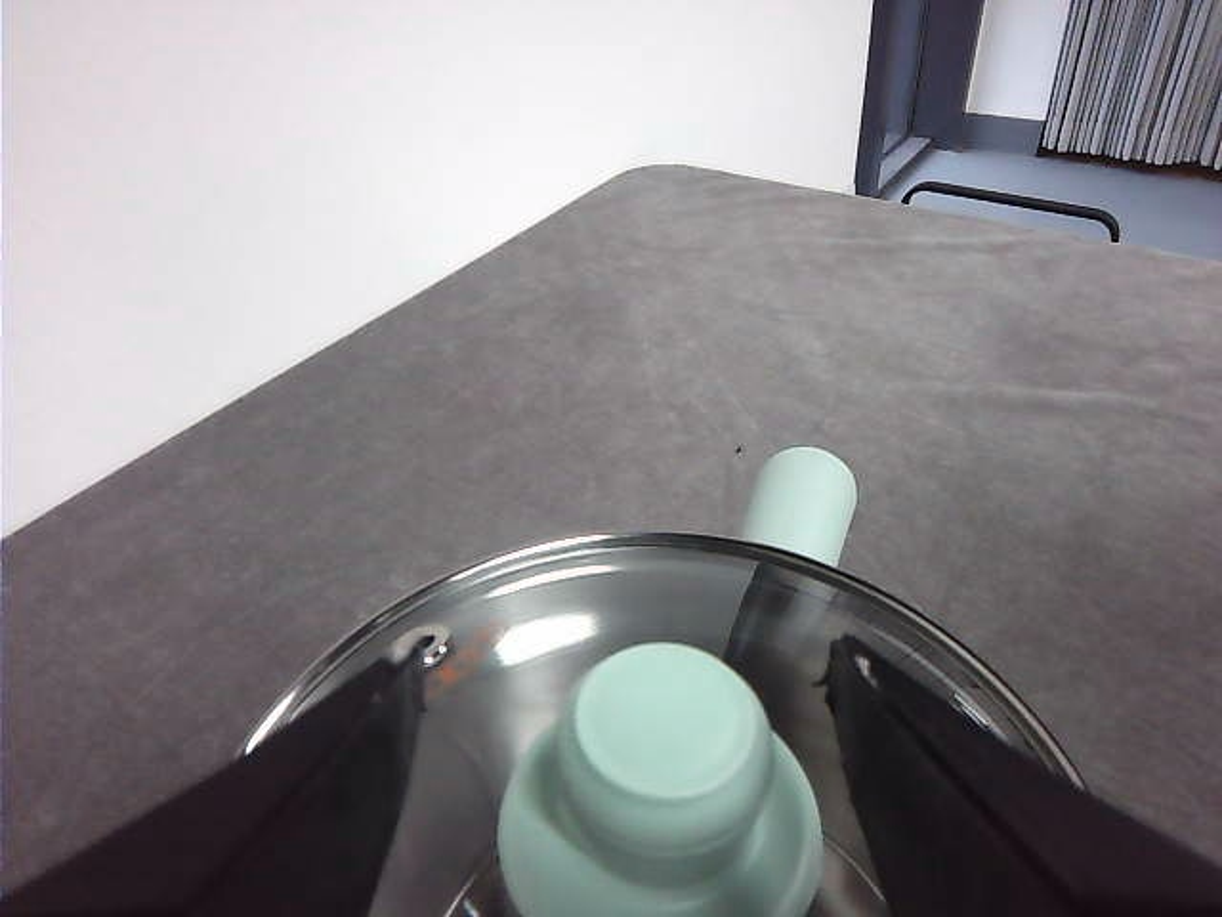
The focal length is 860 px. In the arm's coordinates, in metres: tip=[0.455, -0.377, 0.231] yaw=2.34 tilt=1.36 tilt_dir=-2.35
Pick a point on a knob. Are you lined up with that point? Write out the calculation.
Knob: pixel (663, 780)
Going straight down, the gripper lands at: (636, 692)
Gap right in the image ≈ 0.003 m
Gap up in the image ≈ -0.014 m
Image right, in the arm's axes = (cos(yaw), sin(yaw)) = (cos(2.34), sin(2.34)) = (-0.696, 0.718)
Image up, in the arm's axes = (-sin(yaw), cos(yaw)) = (-0.718, -0.696)
Move = gap right × image right + gap up × image up = 0.003 × (-0.696, 0.718) + (-0.014) × (-0.718, -0.696) = (0.008, 0.012) m
Goal = tip + move = (0.455, -0.377) + (0.008, 0.012) = (0.463, -0.365) m
Length of the move = √(0.008² + 0.012²) = 0.014 m
Lined up (within 0.02 m)? 0.014 < 0.02, so yes
